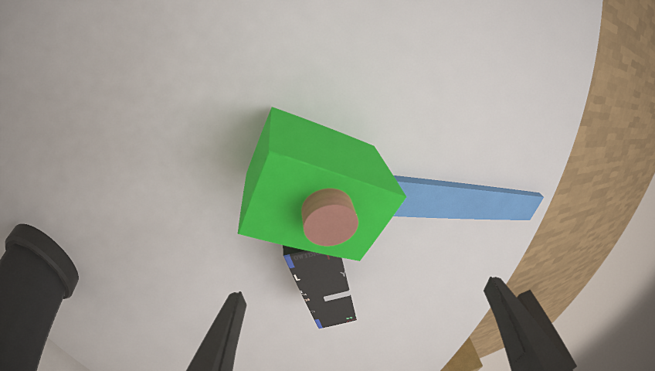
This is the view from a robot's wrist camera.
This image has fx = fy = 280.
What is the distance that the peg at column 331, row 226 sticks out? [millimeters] 11 mm
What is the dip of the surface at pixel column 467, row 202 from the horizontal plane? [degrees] 0 deg
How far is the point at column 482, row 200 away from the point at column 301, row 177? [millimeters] 161 mm
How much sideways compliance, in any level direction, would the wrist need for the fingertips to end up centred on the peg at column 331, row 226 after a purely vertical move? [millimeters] 14 mm
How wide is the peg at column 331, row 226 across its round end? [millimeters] 22 mm
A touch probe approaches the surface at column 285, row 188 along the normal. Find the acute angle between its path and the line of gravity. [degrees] 0 deg
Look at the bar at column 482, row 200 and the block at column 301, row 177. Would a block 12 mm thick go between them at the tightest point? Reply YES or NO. NO
